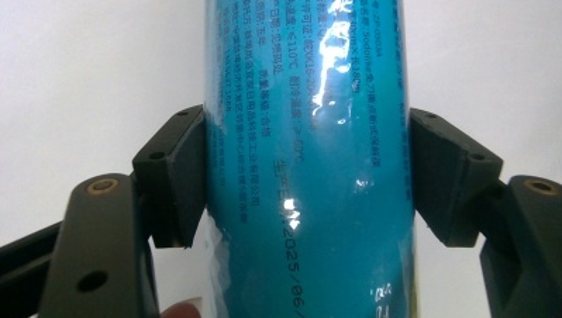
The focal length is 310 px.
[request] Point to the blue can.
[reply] (309, 162)
